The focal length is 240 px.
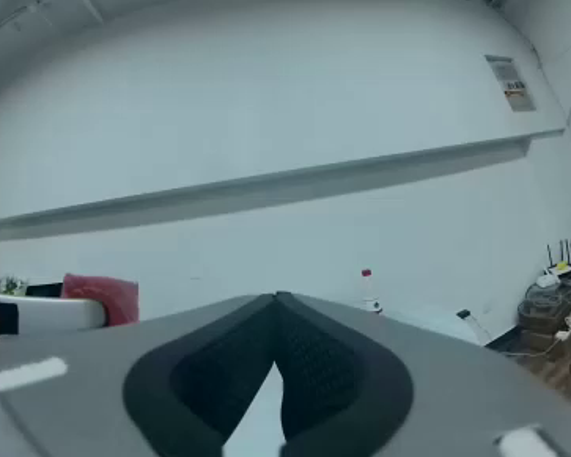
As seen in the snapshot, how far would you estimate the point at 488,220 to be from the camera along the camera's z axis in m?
1.42

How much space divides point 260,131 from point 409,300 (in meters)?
1.35

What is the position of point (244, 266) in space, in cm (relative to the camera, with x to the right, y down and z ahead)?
(-23.1, 21.8, 135.6)

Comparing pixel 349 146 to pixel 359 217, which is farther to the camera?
pixel 359 217

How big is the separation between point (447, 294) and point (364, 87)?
1.43 metres

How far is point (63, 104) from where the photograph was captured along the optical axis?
1210 millimetres

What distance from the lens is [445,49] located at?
1.30m

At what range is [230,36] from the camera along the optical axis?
1.26 meters

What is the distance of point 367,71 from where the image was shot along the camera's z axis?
1274mm

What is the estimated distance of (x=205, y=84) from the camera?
124.2 centimetres

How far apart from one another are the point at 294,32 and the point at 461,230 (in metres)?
1.77

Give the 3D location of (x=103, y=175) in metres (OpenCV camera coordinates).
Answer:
(-1.115, -0.286, 1.207)

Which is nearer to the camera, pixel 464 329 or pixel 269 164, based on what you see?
pixel 464 329

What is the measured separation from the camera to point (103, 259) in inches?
52.16

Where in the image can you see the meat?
(123, 296)

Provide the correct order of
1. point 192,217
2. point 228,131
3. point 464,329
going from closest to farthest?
point 464,329 → point 228,131 → point 192,217

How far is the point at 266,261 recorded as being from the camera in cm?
136.1

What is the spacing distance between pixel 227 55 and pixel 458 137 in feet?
5.30
